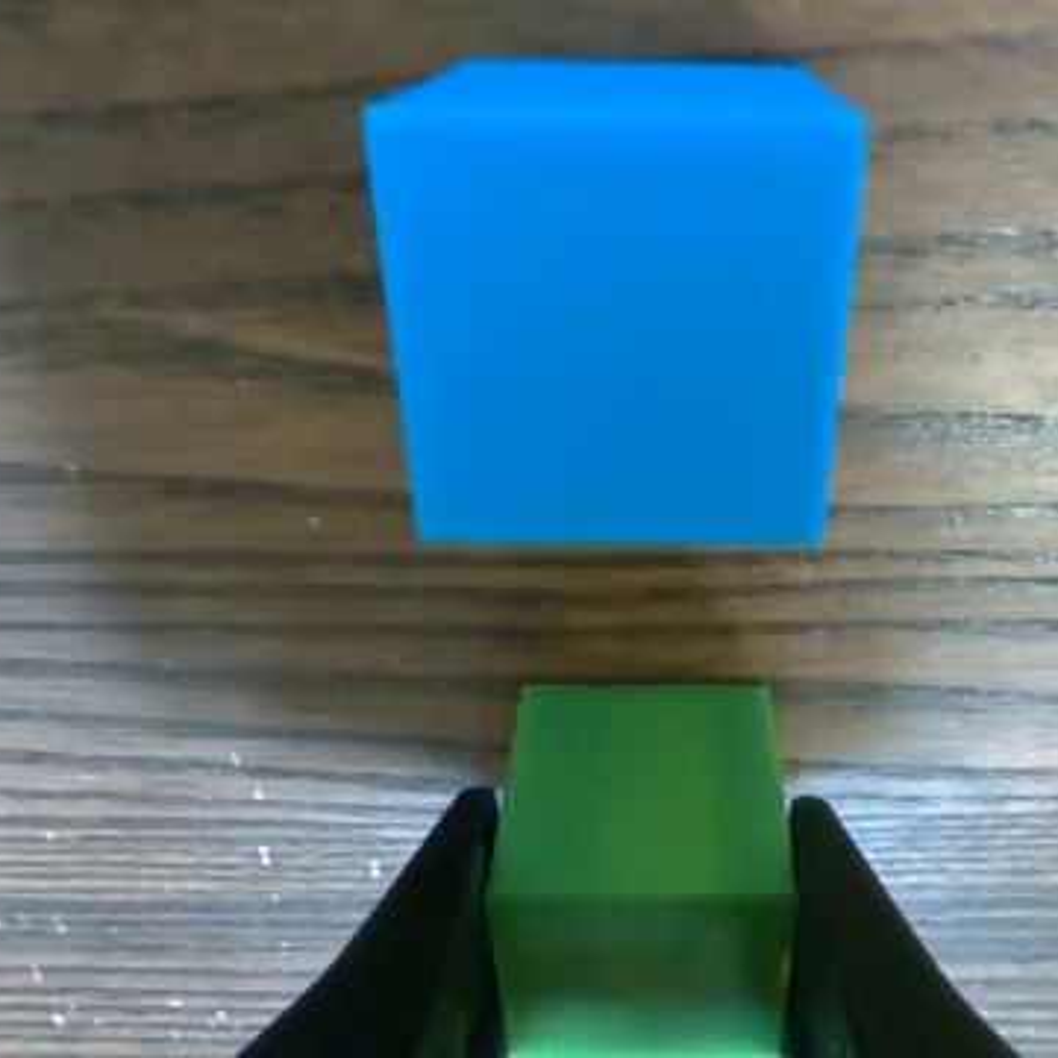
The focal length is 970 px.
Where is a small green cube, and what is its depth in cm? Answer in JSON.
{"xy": [636, 771], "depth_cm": 9.2}
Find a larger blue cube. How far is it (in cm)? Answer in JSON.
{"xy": [612, 295], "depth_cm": 5.5}
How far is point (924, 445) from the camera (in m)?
0.089
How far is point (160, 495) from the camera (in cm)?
9.2
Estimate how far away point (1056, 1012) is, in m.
0.131
